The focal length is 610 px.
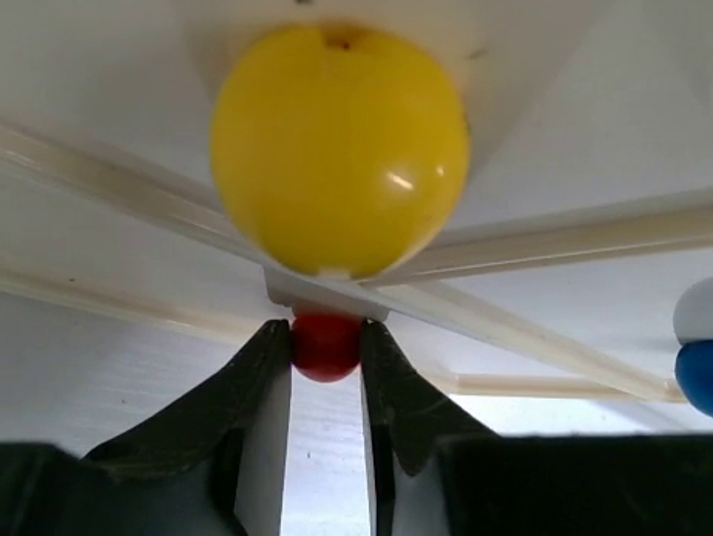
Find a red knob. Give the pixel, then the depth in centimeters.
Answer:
(326,349), 14.4 centimeters

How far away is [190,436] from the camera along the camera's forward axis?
0.074 metres

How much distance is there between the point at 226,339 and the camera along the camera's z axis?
0.561 ft

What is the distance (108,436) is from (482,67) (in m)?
0.140

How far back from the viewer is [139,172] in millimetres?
66

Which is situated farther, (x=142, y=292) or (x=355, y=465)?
(x=355, y=465)

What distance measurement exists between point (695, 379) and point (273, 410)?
0.084m

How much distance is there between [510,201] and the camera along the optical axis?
6.2 cm

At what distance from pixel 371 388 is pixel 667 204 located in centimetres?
5.2

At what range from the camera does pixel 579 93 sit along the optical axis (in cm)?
4.1

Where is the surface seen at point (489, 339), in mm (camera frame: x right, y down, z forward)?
(27, 14, 122)

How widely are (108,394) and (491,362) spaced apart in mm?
112

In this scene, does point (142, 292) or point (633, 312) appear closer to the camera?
point (633, 312)

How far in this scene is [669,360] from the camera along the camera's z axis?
0.474ft

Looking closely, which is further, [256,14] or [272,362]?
[272,362]

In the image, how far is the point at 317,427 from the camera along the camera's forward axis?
0.199m

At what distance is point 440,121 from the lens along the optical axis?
4.0cm

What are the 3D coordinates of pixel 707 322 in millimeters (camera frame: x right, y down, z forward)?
(60, 9, 104)
